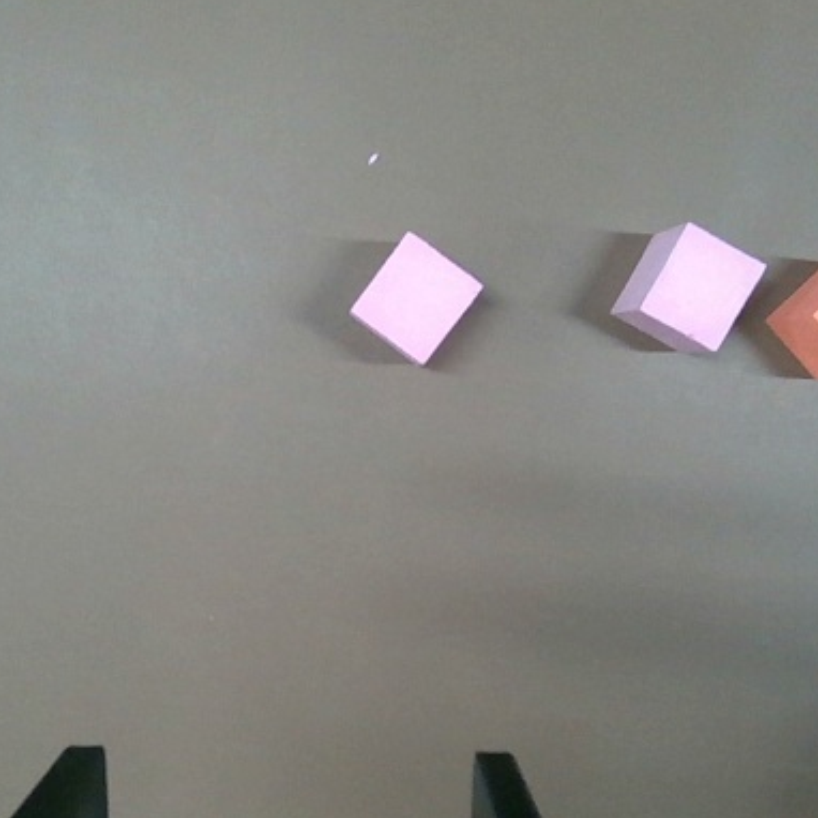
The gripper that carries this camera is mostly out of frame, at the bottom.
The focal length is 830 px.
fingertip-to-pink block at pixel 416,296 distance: 41.9 cm.
